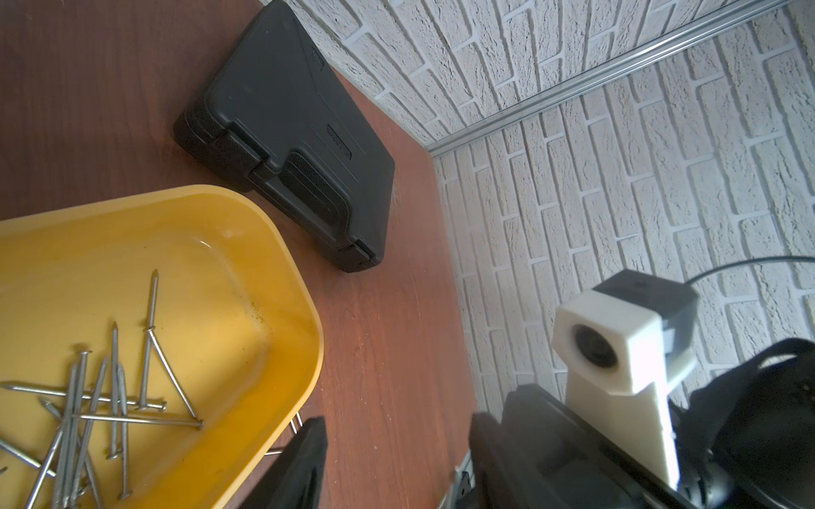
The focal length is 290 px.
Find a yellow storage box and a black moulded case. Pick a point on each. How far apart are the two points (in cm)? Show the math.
Yellow storage box: pixel (246, 265), depth ≈ 25.0 cm
Black moulded case: pixel (290, 124), depth ≈ 26.8 cm
Difference in the image plane ≈ 12.8 cm
Depth difference = 26.8 - 25.0 = 1.8 cm
Distance = √(difference in the image plane² + depth difference²) = √(12.8² + 1.8²) = 12.9 cm
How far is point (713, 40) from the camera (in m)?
0.57
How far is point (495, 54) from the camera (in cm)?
57.1
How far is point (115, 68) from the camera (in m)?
0.22
